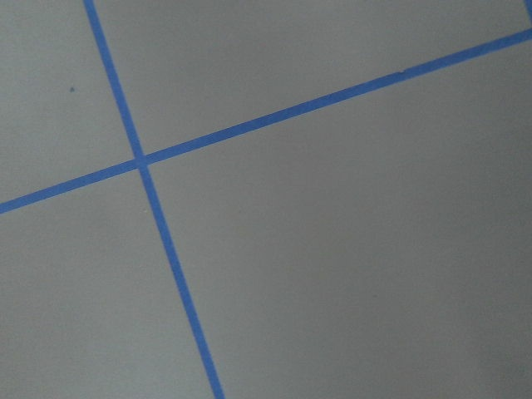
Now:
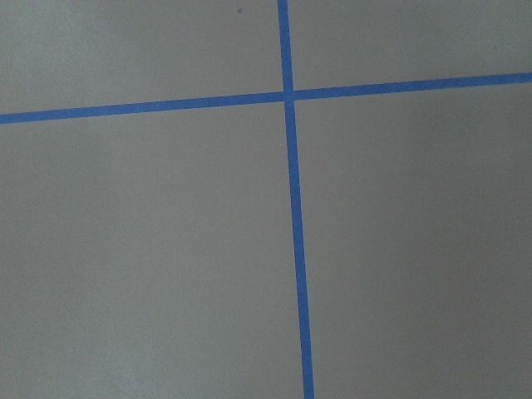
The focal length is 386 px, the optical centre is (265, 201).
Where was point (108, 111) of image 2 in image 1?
out of view
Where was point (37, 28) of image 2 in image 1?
out of view
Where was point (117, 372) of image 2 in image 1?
out of view
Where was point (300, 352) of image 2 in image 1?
out of view
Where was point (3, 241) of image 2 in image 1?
out of view
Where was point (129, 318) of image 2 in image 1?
out of view
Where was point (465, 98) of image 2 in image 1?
[281, 136]
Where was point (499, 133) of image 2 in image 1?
[322, 164]
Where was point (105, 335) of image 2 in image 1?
out of view
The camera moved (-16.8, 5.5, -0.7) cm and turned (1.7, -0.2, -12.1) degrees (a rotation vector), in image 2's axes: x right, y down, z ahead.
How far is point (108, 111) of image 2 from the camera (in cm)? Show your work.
In image 1: out of view, so can't triangulate
Depth ≈ 39.6 cm
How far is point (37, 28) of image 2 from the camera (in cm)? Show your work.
In image 1: out of view, so can't triangulate
Depth ≈ 40.2 cm
